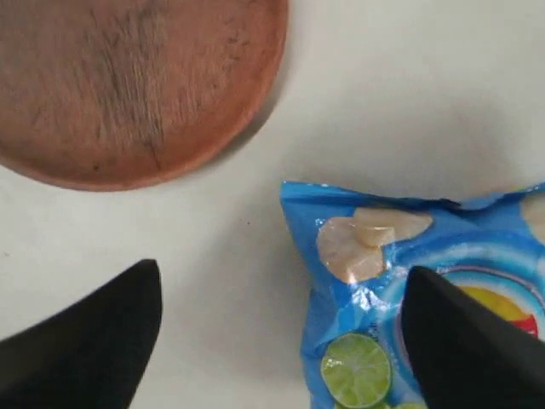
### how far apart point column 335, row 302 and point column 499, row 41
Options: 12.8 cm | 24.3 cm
12.8 cm

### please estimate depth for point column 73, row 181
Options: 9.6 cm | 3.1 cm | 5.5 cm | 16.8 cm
16.8 cm

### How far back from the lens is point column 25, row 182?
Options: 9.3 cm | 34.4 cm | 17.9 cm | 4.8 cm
17.9 cm

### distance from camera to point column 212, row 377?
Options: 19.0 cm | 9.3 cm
19.0 cm

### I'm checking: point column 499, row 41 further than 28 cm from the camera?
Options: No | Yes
No

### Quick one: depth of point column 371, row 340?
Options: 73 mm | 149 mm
149 mm

